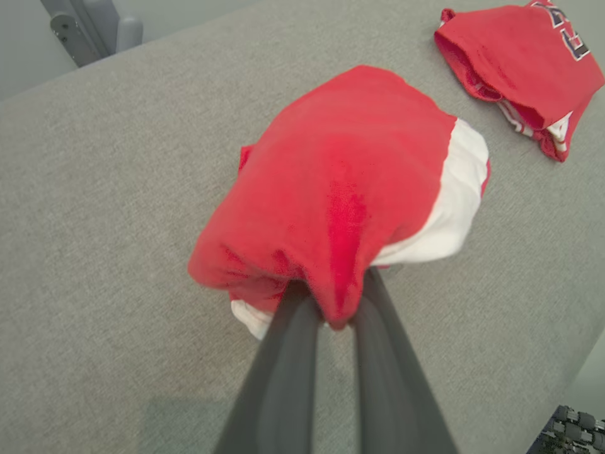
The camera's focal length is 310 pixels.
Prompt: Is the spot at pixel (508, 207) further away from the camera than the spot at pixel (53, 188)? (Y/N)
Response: Y

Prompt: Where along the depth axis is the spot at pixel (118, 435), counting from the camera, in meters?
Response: 0.184 m

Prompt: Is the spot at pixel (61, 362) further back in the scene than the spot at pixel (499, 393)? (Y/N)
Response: N

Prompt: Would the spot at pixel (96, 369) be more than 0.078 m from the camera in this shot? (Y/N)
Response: Y

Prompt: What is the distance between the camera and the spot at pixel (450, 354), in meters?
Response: 0.226 m

